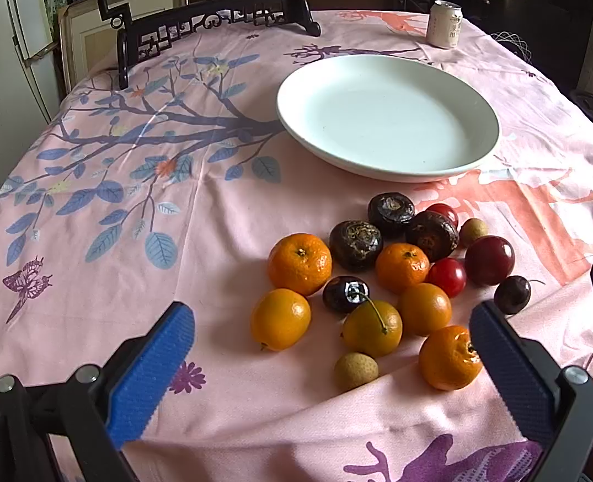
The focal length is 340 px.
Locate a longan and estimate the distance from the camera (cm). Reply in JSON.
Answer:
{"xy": [356, 371], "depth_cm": 18.7}

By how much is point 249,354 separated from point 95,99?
0.503 m

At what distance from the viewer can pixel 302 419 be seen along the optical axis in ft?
0.556

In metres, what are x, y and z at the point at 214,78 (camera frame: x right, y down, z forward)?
(-0.130, -0.242, 0.462)

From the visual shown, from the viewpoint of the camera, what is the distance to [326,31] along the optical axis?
1.914 feet

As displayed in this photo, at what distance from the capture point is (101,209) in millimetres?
306

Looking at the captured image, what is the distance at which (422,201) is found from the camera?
0.960 ft

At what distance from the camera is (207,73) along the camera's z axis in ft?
1.546

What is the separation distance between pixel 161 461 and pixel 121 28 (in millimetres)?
635

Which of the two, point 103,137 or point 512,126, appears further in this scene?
point 103,137

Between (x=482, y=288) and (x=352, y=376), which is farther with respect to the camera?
(x=482, y=288)

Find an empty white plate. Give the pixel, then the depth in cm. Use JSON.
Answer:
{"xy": [388, 115], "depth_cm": 36.9}

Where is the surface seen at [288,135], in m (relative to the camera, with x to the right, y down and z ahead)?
(-0.010, -0.114, 0.356)

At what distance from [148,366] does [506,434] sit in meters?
0.201

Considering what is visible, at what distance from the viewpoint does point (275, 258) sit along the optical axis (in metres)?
0.230

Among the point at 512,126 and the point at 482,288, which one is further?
the point at 512,126

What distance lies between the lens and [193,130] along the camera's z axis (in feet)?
1.238

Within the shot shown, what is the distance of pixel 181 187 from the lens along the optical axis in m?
0.317

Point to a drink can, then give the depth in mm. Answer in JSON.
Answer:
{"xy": [445, 24], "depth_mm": 492}

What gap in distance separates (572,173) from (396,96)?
0.250 metres
